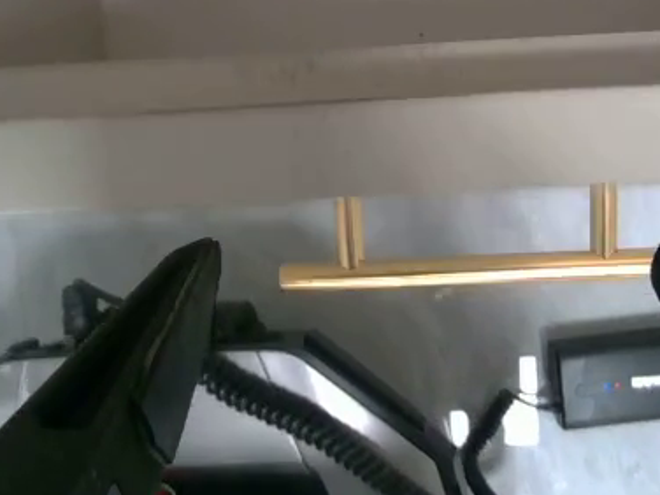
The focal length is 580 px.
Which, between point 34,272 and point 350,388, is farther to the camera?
point 34,272

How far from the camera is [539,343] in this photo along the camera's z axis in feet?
2.089

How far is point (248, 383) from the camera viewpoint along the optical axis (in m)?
0.425

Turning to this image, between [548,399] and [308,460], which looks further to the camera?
[548,399]

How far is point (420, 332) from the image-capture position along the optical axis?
0.655 m

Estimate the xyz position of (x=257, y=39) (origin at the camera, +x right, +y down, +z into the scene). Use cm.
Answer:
(-3.4, -10.0, 28.6)

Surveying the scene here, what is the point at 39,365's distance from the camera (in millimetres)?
465

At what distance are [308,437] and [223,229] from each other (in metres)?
0.316

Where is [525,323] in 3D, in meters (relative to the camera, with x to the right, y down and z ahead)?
(0.224, 0.087, 0.637)

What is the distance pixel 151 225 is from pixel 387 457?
0.396m

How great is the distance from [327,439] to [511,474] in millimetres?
345

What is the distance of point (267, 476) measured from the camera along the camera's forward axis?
0.444 meters

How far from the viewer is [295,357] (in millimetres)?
432

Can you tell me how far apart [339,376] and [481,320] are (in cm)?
26.7

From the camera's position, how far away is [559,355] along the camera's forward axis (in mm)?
605

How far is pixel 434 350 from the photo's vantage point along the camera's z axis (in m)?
0.656

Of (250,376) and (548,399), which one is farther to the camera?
(548,399)

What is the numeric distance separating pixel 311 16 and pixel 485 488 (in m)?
0.559

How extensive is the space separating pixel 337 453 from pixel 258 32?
0.953 ft

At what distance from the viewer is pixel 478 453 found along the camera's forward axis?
653 millimetres

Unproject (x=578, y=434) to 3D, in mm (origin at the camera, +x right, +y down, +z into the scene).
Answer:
(289, 218, 635)
